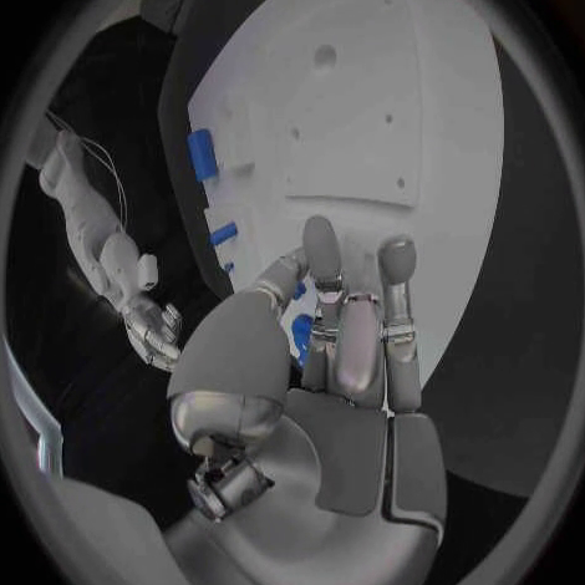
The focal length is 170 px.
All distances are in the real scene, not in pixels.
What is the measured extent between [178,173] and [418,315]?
0.433 meters

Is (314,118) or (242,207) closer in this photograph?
(314,118)

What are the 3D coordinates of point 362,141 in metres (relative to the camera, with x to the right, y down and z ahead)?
(0.044, -0.077, 0.086)

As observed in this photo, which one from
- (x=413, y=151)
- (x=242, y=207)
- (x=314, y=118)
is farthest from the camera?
(x=242, y=207)

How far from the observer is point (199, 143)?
169 mm

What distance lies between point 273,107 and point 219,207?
0.459 feet

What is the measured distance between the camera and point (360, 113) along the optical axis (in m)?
0.079

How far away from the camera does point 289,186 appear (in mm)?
134

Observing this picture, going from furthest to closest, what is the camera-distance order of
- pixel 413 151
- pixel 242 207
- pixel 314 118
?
pixel 242 207
pixel 314 118
pixel 413 151

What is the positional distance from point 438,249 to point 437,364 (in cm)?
9.2

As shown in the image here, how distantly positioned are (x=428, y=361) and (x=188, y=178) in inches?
16.26

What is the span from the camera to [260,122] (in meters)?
0.127

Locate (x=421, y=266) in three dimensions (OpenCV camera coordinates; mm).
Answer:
(89, -14, 96)

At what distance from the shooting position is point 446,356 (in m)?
0.105

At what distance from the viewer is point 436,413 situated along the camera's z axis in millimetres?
131

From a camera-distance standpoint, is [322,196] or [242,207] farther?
[242,207]

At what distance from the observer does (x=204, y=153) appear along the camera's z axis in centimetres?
17.8

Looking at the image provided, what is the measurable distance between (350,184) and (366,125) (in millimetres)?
35

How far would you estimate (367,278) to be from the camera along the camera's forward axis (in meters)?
0.121

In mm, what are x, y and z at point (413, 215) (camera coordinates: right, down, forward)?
(78, -40, 88)

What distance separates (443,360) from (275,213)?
0.193 meters

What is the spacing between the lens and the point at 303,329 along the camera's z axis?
0.655ft
